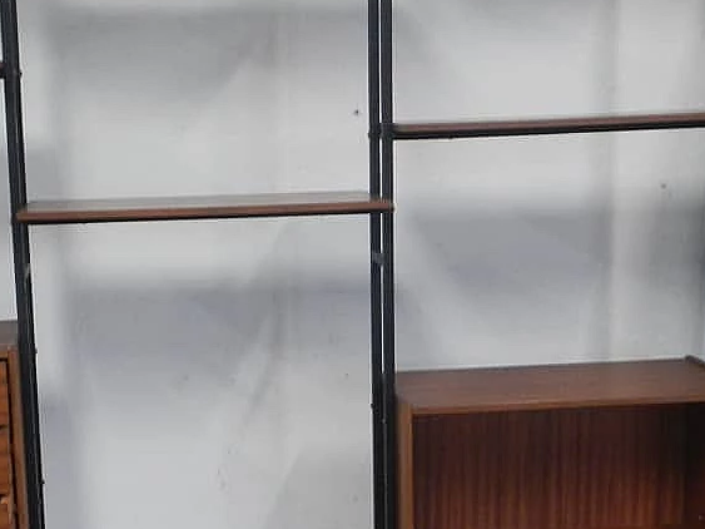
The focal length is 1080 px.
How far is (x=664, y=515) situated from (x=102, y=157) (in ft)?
5.37

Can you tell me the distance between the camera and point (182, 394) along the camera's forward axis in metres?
2.70

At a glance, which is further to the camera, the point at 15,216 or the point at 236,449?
the point at 236,449

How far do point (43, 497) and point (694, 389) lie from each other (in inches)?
59.2

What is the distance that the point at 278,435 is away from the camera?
2768mm

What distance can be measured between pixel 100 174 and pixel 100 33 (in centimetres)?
34

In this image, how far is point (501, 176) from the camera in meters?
2.81

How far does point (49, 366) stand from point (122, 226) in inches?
15.8

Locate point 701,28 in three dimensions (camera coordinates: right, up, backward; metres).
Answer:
(0.85, 0.58, -2.88)

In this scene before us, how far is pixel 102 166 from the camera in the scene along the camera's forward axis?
2.61 m

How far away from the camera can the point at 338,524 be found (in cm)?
283

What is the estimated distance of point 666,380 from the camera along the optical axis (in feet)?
8.23

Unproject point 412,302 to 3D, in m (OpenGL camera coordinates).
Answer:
(0.15, -0.10, -2.80)

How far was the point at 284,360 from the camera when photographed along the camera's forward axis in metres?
2.75

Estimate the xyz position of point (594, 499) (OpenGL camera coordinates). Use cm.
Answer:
(58, -58, -274)

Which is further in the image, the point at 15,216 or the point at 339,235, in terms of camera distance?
the point at 339,235

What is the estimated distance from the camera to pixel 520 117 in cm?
284

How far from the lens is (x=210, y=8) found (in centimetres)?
263

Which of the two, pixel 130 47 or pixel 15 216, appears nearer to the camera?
pixel 15 216

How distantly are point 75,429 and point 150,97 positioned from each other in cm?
85

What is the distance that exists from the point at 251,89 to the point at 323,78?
18 cm
